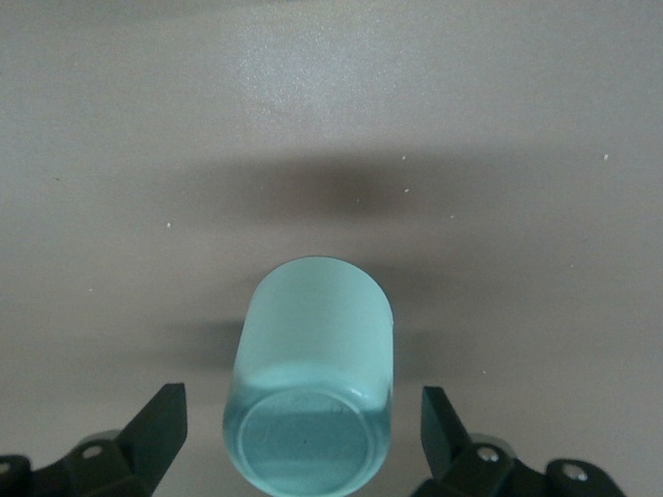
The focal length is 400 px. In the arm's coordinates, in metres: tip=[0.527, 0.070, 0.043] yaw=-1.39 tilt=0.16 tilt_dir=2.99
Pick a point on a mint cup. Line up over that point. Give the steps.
Mint cup: pixel (311, 399)
Spot straight below the gripper: (307, 395)
Offset right in the image ~ 0.005 m
Offset up in the image ~ 0.024 m
Image right, in the arm's axes = (cos(yaw), sin(yaw)) = (cos(-1.39), sin(-1.39)) = (0.180, -0.984)
Image up, in the arm's axes = (-sin(yaw), cos(yaw)) = (0.984, 0.180)
Move = offset right * image right + offset up * image up = 0.005 * (0.180, -0.984) + 0.024 * (0.984, 0.180) = (0.025, -0.001) m
Goal = tip + move = (0.527, 0.070) + (0.025, -0.001) = (0.552, 0.069) m
Distance to move = sqrt(0.025**2 + (-0.001)**2) = 0.025 m
Lined up to begin with (within 0.02 m)? 0.025 >= 0.02, so no
